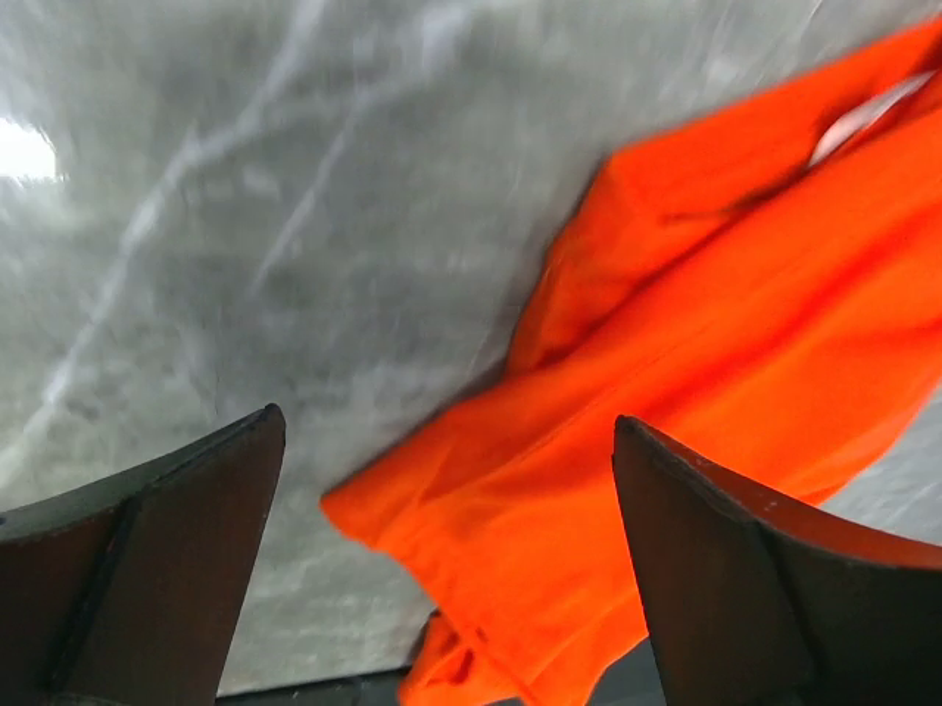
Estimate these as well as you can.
is the gripper right of the orange cloth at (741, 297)
no
Does the TCP fall short of the orange cloth after 100mm along its heading?
no
